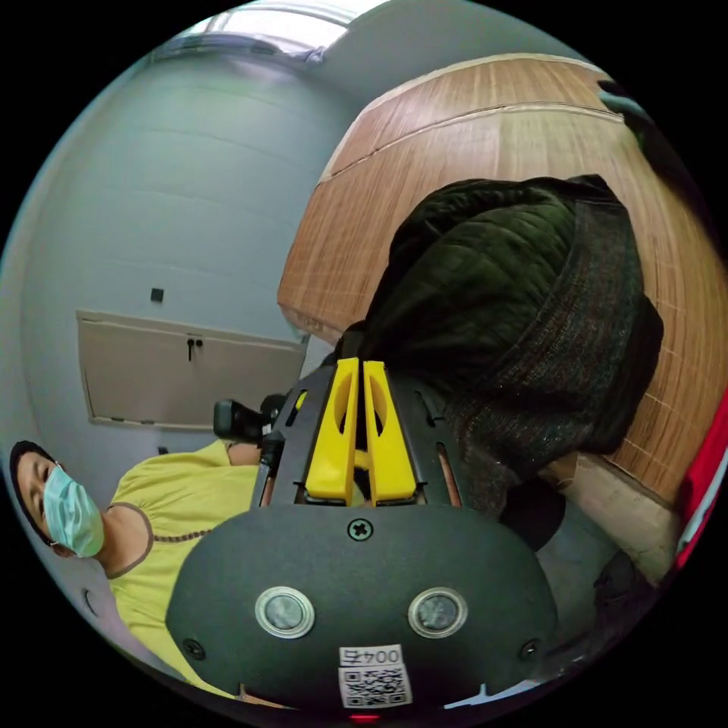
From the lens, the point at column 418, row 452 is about 7 cm away.
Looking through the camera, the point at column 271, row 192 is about 119 cm away.
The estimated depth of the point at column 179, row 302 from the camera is 112 cm.
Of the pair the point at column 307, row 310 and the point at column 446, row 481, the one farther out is the point at column 307, row 310.
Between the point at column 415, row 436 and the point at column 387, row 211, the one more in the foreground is the point at column 415, row 436.
